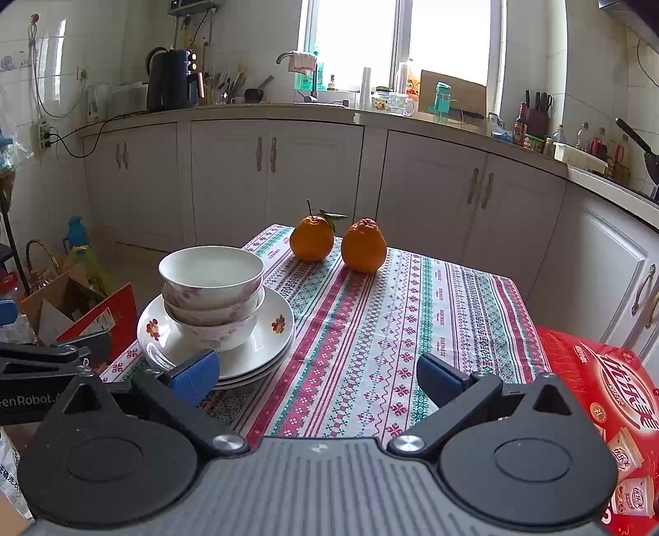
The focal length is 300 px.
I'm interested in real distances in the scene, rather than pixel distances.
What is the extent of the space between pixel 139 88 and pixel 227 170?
75.6cm

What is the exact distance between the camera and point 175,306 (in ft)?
0.869

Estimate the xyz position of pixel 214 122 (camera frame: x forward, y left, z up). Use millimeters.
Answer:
(1092, 431, 662)

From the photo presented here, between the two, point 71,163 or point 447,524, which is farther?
point 71,163

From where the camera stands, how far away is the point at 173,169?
4.064 feet

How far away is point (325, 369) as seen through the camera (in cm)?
34.1

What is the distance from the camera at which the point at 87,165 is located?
4.340 ft

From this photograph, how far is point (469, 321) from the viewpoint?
1.445ft

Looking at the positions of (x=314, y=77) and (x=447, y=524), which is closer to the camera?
(x=447, y=524)

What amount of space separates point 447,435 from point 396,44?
179.4 centimetres

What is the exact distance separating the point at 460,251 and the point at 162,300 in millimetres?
1103

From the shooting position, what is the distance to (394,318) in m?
0.436

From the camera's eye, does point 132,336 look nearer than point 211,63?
Yes

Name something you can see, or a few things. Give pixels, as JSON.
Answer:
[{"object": "red box", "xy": [610, 404]}]

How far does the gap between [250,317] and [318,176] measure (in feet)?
3.102

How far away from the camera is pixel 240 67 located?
1.324 meters

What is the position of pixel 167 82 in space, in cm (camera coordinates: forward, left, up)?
(104.3, 68.1, 90.3)

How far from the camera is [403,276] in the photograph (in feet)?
1.788
